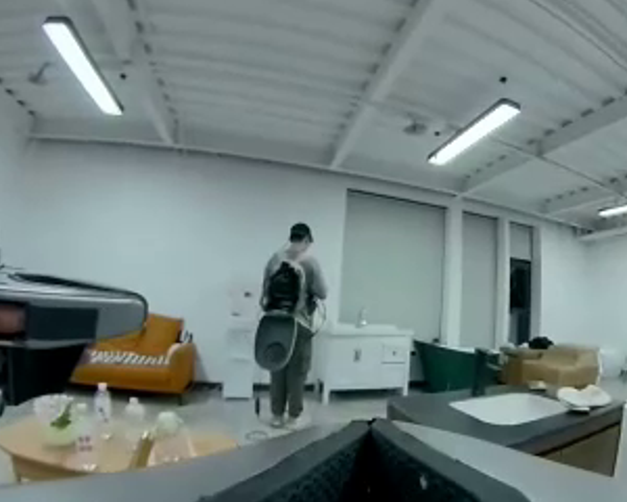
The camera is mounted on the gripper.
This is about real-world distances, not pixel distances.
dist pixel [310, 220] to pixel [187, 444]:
2.95 metres
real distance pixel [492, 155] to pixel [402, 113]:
1.46 metres
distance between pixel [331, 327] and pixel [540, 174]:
3.24 metres
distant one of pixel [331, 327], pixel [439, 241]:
pixel [439, 241]
